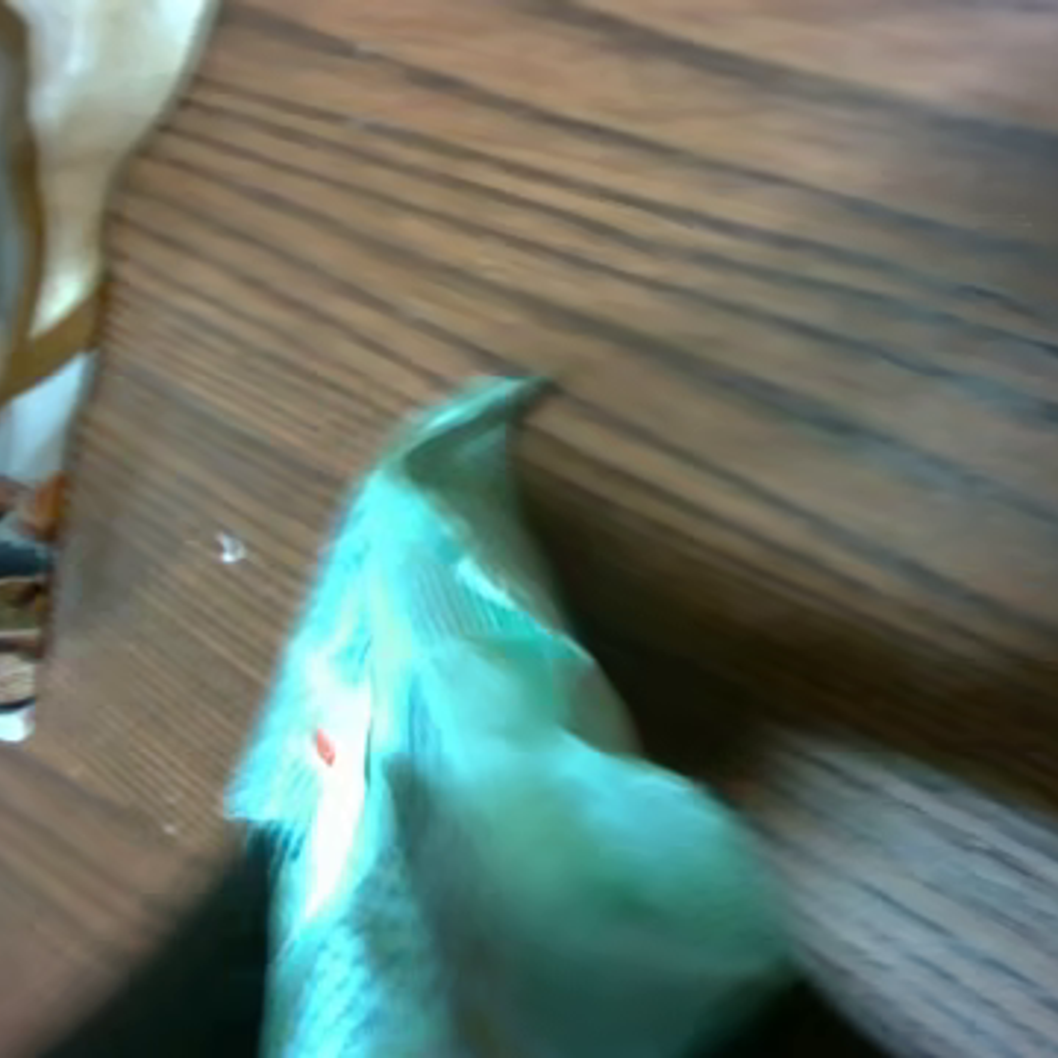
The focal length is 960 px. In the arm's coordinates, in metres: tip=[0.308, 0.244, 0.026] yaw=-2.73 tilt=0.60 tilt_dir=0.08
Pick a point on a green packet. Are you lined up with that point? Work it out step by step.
Green packet: pixel (527, 912)
Where the gripper would land if lowered straight down: (495, 874)
Error right in the picture ≈ 0.012 m
Error up in the picture ≈ 0.010 m (measured parallel to the ground, though from here the point appears below the landing spot)
Picture right, in the arm's axes = (cos(yaw), sin(yaw)) = (cos(-2.73), sin(-2.73)) = (-0.916, -0.400)
Picture up, in the arm's axes = (-sin(yaw), cos(yaw)) = (0.400, -0.916)
Move = error right × picture right + error up × picture up = 0.012 × (-0.916, -0.400) + 0.010 × (0.400, -0.916) = (-0.007, -0.014) m
Target = tip + move = (0.308, 0.244) + (-0.007, -0.014) = (0.301, 0.230) m
Distance to move = √((-0.007)² + (-0.014)²) = 0.016 m
Lined up (within 0.02 m)? 0.016 < 0.02, so yes
